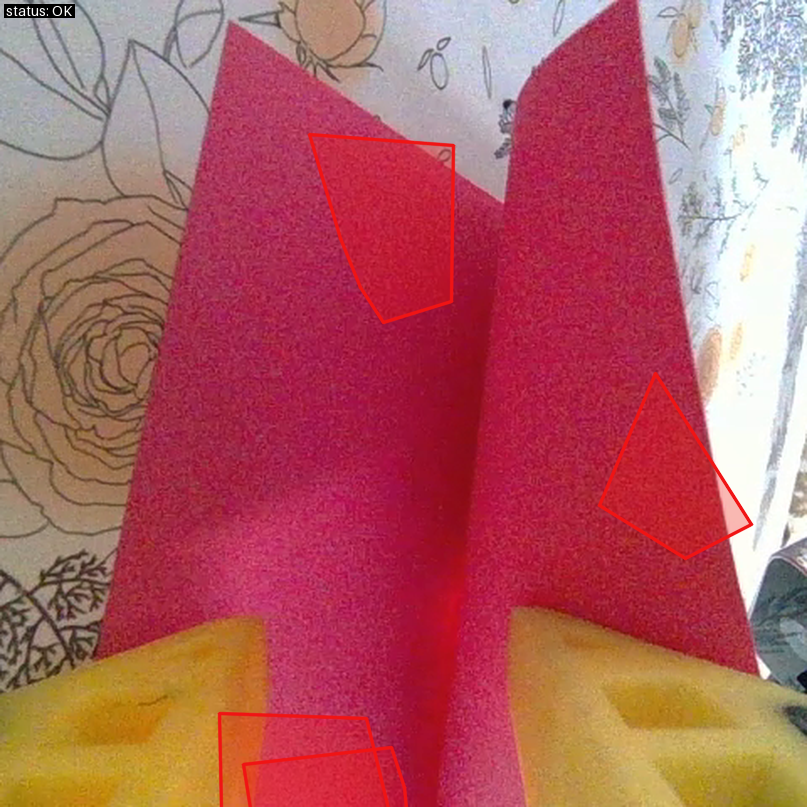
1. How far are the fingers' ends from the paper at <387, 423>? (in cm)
about 3.6cm
